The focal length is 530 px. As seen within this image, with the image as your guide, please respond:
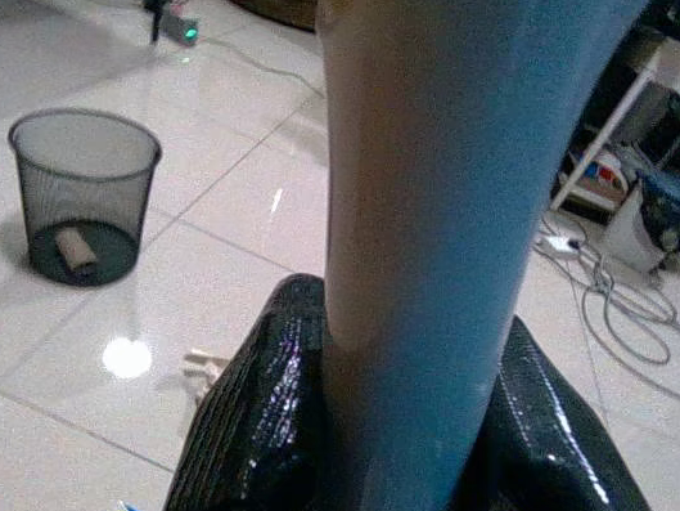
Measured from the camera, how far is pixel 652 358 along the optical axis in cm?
133.0

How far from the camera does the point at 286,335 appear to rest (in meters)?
0.070

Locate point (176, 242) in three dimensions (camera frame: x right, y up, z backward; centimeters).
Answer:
(-34.0, 2.7, -109.0)

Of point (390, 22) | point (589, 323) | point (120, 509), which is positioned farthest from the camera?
point (589, 323)

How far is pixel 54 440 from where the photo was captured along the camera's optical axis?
721mm

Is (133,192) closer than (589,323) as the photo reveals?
Yes

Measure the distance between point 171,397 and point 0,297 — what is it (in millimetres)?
333

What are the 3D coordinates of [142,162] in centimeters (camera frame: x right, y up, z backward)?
(-36.2, 16.9, -95.3)

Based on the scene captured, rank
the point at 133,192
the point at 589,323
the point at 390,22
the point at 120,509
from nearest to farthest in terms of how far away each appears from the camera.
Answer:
the point at 390,22 < the point at 120,509 < the point at 133,192 < the point at 589,323

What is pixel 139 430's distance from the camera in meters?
0.770

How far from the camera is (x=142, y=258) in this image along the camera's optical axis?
1026 mm

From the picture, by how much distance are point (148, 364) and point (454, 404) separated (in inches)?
34.57

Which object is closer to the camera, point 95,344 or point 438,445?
point 438,445

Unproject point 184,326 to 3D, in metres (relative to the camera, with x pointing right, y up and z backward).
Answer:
(-0.277, -0.126, -0.933)

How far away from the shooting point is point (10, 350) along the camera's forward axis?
798 mm

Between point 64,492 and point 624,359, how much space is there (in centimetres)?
121.5

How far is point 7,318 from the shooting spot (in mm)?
836

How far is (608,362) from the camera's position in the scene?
1.255 metres

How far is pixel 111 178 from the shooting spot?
81.8cm

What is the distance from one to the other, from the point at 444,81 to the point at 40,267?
39.94 inches

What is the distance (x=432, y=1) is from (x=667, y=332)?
167.5cm

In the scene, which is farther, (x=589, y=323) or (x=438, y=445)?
(x=589, y=323)

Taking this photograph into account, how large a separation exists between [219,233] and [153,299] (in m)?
0.249
